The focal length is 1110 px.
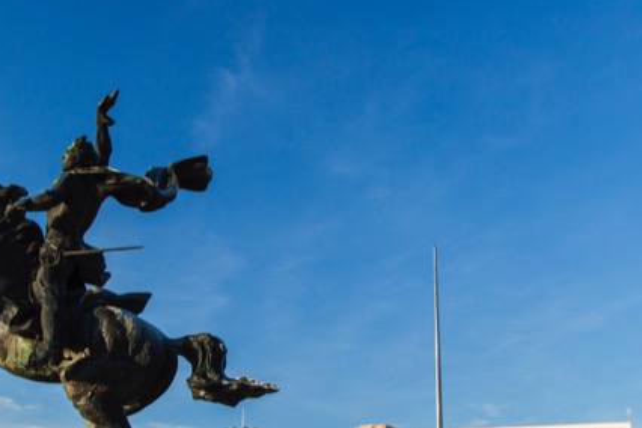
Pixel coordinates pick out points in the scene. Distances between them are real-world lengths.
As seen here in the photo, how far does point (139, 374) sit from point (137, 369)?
0.07 meters

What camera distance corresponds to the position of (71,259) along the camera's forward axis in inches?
544

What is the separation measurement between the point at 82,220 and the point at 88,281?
0.79 m

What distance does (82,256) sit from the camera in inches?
551

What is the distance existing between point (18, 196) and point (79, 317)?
1996 millimetres

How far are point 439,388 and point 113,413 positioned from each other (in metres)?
21.8

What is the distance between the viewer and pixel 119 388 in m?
13.7

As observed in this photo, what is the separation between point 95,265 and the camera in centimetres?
1422

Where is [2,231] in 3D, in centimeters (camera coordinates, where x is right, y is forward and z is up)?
(-414, 1415, -22)

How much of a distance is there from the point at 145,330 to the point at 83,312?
0.81m

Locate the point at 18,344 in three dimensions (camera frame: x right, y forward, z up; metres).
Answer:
(-3.85, 13.84, -1.66)

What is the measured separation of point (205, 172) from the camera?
14914mm

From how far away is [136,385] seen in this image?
13.8 meters

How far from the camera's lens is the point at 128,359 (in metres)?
13.7

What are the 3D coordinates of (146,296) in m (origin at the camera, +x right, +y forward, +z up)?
(-2.31, 14.57, -1.09)

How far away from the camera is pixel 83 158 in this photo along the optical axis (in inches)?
553

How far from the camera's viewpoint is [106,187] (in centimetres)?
1409

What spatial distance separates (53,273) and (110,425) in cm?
203
